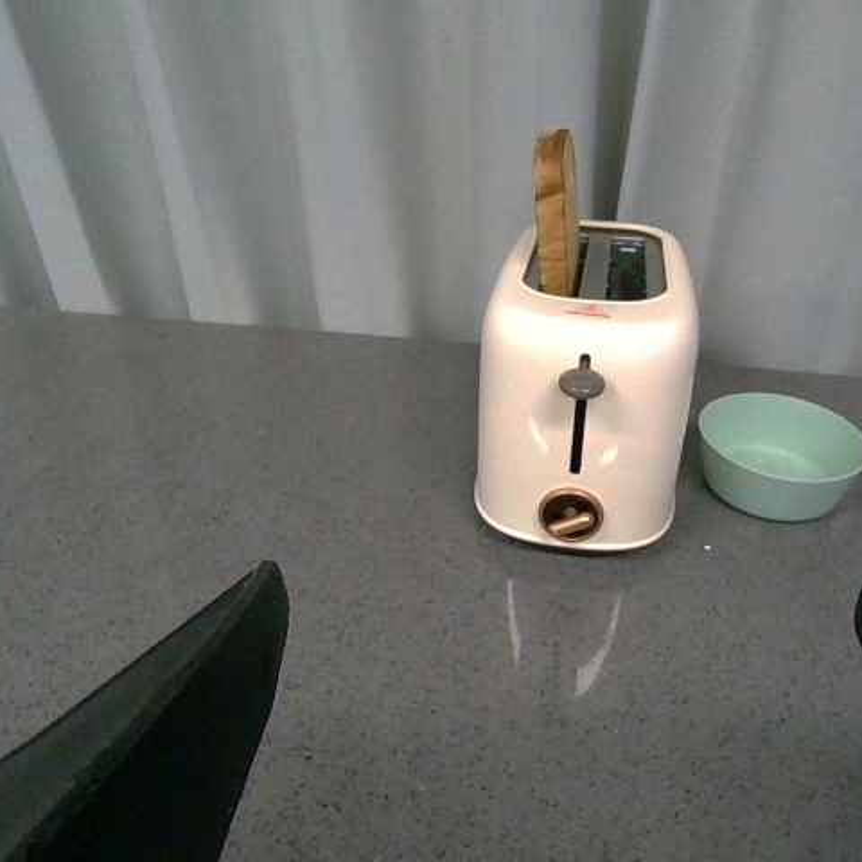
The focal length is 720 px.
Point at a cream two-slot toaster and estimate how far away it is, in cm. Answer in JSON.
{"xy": [588, 372], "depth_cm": 37.0}
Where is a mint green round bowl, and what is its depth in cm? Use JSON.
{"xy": [783, 457], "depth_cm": 56.1}
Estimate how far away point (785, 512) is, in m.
0.491
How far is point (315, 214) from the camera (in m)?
0.691
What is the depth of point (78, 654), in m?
0.389
